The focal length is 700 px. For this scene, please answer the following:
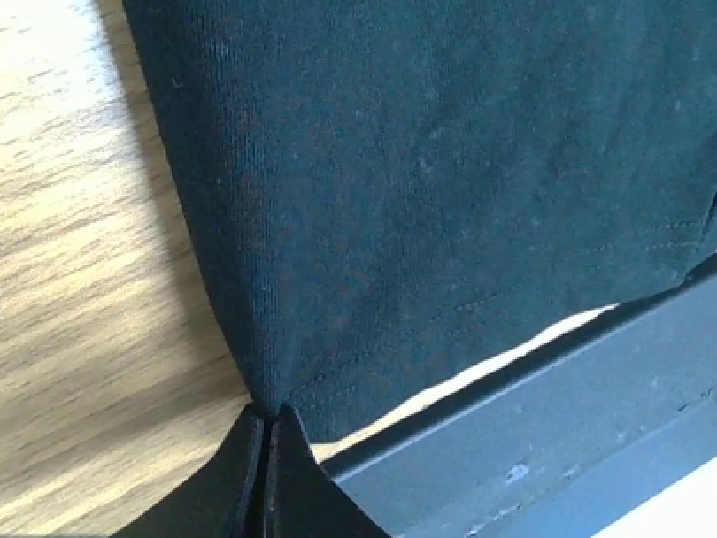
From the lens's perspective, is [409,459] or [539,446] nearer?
[409,459]

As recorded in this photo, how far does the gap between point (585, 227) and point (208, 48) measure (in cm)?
11.5

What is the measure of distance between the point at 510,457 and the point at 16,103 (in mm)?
190

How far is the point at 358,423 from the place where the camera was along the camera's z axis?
0.175 m

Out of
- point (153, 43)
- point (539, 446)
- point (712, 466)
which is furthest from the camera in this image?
point (712, 466)

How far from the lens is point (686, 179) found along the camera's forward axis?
0.652ft

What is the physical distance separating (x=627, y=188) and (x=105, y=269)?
0.133m

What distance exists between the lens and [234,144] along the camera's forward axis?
11.8cm

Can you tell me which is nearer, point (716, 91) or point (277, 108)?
point (277, 108)

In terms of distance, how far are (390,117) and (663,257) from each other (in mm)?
116

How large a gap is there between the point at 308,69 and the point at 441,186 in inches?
1.69

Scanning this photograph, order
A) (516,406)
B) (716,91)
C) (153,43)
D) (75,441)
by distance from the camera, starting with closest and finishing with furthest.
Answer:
(153,43) → (75,441) → (716,91) → (516,406)

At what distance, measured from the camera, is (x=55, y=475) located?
13.8 centimetres

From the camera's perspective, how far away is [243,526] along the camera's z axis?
0.083 meters

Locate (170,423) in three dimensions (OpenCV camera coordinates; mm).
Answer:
(-42, 34, 148)

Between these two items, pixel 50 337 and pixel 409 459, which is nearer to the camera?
pixel 50 337

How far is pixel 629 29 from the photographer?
0.519 ft

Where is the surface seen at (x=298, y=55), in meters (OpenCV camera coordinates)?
(-0.010, -0.035, 0.118)

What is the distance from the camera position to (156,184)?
120mm

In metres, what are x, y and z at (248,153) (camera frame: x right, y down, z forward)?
(-0.019, -0.020, 0.120)

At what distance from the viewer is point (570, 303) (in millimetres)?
201

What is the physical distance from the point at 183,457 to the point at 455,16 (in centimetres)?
10.9

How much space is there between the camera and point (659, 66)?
0.170m
